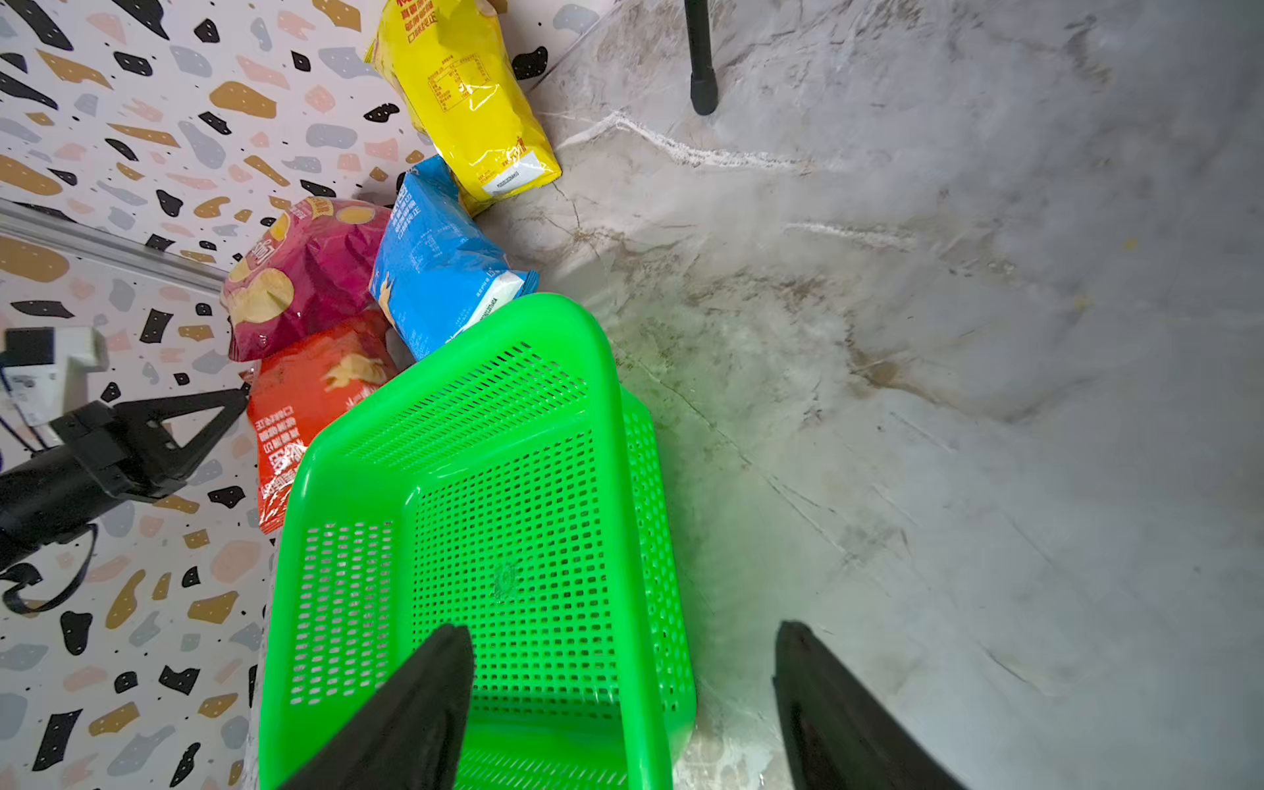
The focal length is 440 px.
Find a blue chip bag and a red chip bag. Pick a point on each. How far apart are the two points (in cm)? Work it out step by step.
Blue chip bag: pixel (445, 278), depth ≈ 36.0 cm
Red chip bag: pixel (296, 286), depth ≈ 46.3 cm
Gap in the image plane ≈ 19.8 cm
Depth gap = 46.3 - 36.0 = 10.3 cm
Straight-line distance = √(gap in the image plane² + depth gap²) = √(19.8² + 10.3²) = 22.3 cm
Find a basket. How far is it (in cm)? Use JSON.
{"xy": [476, 503], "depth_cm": 38.4}
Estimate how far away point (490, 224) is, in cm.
47.1
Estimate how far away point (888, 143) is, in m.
0.236
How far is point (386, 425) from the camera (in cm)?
34.8
